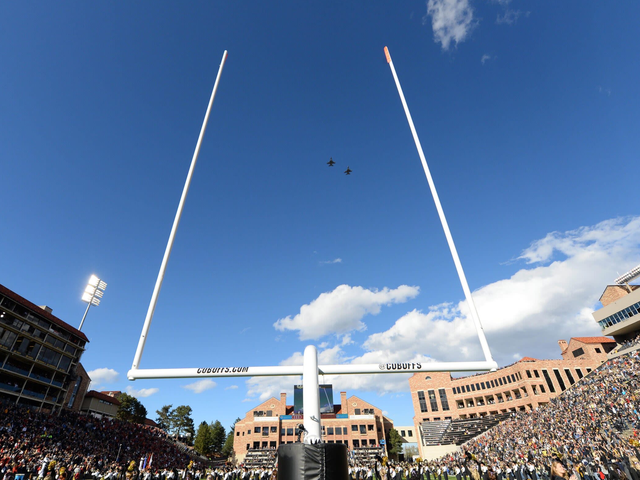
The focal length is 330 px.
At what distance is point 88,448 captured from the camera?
27200 mm

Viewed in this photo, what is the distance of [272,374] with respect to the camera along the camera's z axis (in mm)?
3597

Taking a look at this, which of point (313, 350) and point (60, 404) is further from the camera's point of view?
point (60, 404)

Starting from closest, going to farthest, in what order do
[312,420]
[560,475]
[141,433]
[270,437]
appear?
[312,420], [560,475], [141,433], [270,437]

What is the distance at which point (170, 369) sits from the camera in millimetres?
3560

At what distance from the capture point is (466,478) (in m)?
23.2

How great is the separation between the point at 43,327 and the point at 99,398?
622 inches

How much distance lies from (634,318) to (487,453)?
85.5 feet

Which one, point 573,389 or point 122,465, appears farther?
point 573,389

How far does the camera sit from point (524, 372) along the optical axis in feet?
163

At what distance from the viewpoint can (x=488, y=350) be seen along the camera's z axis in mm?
4249

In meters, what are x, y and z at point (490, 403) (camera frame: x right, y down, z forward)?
(25.98, 24.91, 52.51)

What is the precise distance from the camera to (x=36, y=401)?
3545 centimetres

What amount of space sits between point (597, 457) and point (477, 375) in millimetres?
39735

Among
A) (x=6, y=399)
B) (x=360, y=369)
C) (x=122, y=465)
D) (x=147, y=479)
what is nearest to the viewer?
(x=360, y=369)

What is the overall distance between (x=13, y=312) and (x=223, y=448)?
55.1m

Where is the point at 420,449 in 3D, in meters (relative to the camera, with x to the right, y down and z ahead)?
(15.19, 31.90, 51.89)

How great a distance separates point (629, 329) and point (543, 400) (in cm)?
1407

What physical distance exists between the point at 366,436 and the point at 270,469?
3652cm

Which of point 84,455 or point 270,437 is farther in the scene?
point 270,437

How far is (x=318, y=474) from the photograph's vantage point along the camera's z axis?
2343mm

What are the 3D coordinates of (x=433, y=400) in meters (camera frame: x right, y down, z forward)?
(18.53, 26.36, 55.99)

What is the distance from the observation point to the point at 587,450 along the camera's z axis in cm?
2251
